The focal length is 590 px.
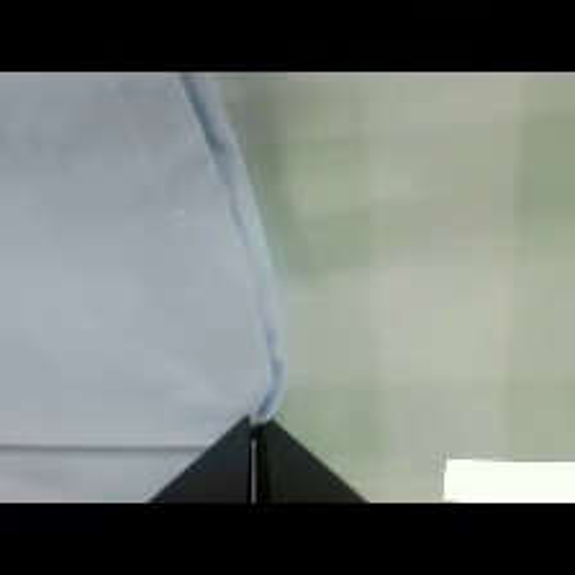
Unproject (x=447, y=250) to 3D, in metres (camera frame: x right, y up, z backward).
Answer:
(0.060, 0.021, -0.177)

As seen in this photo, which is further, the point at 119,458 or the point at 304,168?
the point at 119,458

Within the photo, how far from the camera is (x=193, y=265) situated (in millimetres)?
192

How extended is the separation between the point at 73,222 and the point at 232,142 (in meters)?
0.060

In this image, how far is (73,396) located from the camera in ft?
0.733

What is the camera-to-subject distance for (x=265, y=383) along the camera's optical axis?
0.207 metres

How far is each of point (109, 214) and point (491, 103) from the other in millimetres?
117

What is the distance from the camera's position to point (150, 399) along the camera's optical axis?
217mm

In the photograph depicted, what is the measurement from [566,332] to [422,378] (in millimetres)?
45

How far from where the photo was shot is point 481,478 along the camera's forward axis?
20.9 centimetres

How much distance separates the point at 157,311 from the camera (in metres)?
0.201

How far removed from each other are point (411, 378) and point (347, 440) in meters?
0.034

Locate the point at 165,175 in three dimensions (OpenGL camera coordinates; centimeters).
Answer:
(-2.6, 4.5, -18.2)

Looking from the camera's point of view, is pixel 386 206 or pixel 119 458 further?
pixel 119 458

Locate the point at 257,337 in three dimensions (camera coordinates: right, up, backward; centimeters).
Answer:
(0.3, -0.6, -20.0)

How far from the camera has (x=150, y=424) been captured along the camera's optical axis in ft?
0.729

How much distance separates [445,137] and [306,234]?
4.8 cm

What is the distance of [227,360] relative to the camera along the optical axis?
0.205 m

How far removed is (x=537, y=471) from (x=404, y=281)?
8.5 centimetres

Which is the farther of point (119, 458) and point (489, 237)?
point (119, 458)

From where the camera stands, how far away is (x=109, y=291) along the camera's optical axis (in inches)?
7.94
